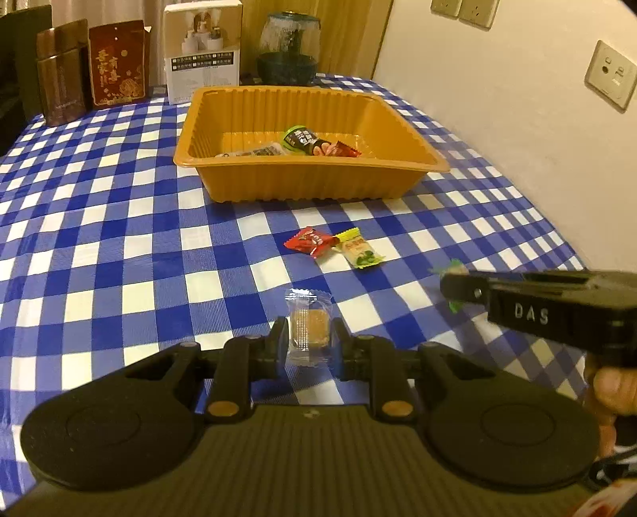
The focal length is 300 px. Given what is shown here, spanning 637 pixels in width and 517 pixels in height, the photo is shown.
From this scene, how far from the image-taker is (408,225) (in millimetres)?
306

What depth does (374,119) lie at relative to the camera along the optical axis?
39.9 cm

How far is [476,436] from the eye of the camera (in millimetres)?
45

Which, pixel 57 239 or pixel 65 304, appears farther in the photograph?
pixel 57 239

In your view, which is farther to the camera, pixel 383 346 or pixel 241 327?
pixel 241 327

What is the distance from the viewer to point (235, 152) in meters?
0.308

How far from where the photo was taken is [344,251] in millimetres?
259

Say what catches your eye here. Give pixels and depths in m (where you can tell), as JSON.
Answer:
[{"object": "red box", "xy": [118, 64], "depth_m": 0.362}, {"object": "glass globe", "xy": [289, 52]}, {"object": "orange tray", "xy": [302, 179], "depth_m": 0.273}, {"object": "white box", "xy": [203, 52], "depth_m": 0.397}, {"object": "brown tin", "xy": [59, 75]}, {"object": "yellow-green candy", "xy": [358, 249], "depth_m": 0.253}]

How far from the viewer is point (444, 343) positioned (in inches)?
8.38

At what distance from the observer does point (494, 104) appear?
1.399ft

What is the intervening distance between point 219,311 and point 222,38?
0.449 metres

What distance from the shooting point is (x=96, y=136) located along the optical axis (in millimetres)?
345

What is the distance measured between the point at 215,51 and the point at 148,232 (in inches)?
14.17

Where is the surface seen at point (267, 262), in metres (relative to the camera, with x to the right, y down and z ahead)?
(-0.036, 0.010, 0.245)

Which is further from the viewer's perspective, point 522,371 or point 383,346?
point 522,371

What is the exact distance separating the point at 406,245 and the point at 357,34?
2.037 feet

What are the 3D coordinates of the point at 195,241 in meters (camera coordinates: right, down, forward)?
(-0.102, -0.008, 0.249)

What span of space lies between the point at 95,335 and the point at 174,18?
0.468m
